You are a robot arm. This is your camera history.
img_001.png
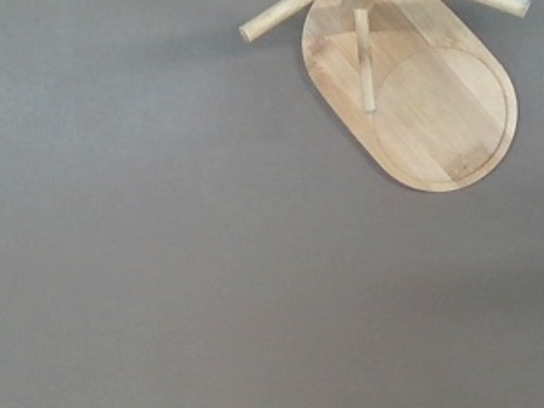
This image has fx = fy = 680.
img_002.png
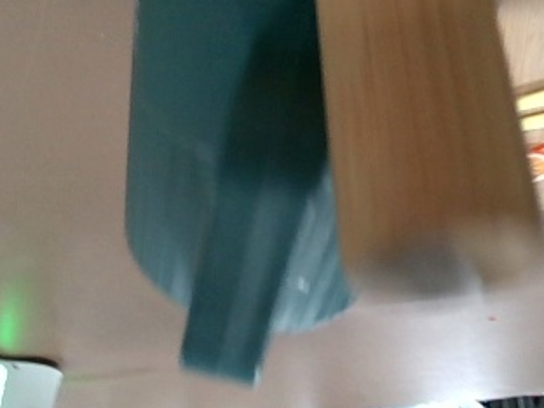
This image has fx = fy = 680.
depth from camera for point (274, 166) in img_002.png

Looks like 4.5 in.

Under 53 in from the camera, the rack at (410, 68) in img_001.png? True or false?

True.

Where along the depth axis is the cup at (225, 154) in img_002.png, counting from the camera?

The camera is 4.6 in from the cup at (225, 154) in img_002.png.

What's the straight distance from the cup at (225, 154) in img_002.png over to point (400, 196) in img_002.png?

Close to 1.9 in.

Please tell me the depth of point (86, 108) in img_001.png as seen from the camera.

24.9 in from the camera.

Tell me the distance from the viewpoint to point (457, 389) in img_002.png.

Around 59.0 in.

